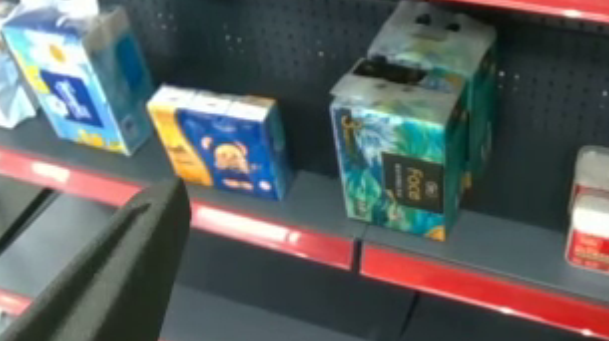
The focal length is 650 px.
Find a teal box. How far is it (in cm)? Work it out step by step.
Location: (80, 58)
Endpoints: (57, 11), (128, 154)
Span in pixels = √((128 − 57)² + (154 − 11)²) = 160 px
Actual span ≈ 19.8 cm
Distance from the camera = focal length × actual span ÷ span in pixels = 650 × 19.8 ÷ 160 = 80.4 cm
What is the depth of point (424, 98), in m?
0.70
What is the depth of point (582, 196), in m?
0.75
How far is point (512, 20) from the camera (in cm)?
82.2
